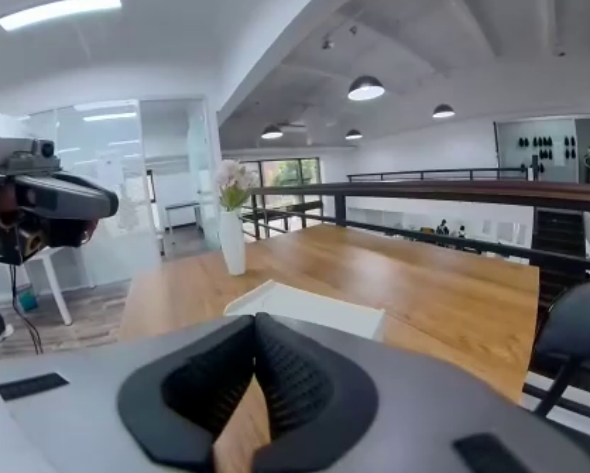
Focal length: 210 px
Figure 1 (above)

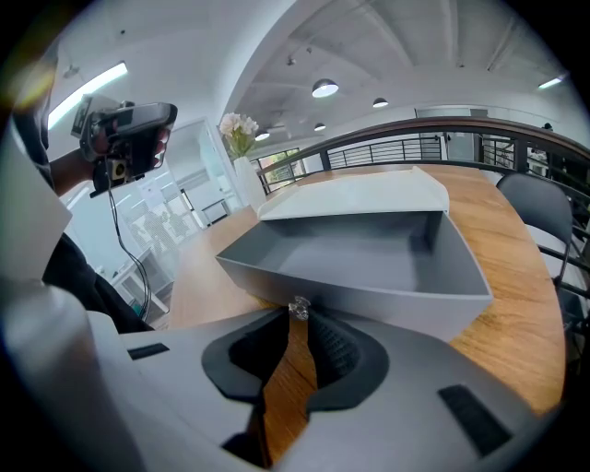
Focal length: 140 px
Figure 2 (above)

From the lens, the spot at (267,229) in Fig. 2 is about 0.23 metres away.
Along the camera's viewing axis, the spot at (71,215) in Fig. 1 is 0.13 metres out.
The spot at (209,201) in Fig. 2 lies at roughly 4.04 metres from the camera.
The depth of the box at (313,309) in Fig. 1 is 0.40 metres.
